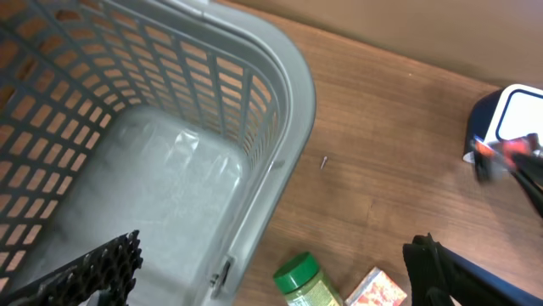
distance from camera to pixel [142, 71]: 33.2 centimetres
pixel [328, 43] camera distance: 51.8 centimetres
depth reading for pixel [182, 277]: 38.9 centimetres
